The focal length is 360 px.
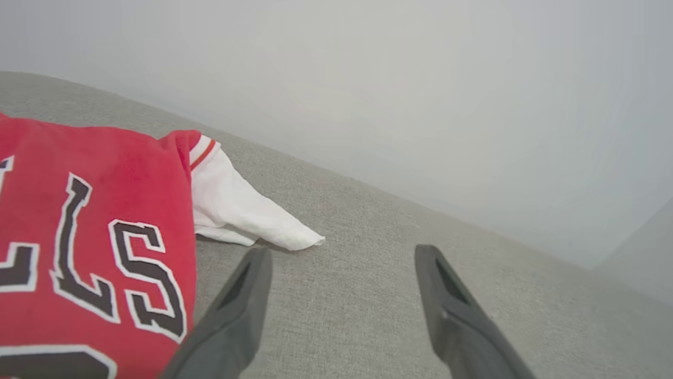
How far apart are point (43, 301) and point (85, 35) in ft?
1.724

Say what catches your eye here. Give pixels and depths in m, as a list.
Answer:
- garment (25, 259): 0.130 m

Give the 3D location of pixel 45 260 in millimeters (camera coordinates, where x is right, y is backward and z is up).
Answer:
(-110, -136, -27)

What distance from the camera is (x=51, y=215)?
0.488 feet

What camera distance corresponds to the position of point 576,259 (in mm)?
727

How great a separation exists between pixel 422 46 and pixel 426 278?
0.494 meters

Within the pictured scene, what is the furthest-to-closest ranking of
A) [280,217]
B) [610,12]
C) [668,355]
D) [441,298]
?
[610,12]
[668,355]
[280,217]
[441,298]

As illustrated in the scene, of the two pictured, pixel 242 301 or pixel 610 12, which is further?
pixel 610 12

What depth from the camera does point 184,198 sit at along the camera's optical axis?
218 millimetres

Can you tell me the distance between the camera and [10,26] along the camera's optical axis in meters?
0.515

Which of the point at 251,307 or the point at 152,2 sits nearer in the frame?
the point at 251,307

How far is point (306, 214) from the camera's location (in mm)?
329

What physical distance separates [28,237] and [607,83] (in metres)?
0.690

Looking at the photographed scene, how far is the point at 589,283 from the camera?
44.6cm

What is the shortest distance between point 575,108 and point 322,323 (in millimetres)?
551

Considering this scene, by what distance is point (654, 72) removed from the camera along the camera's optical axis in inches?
20.99

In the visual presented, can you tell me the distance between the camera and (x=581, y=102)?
1.830 feet

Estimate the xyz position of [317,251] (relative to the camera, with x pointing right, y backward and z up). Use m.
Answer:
(-0.015, -0.288, -0.050)
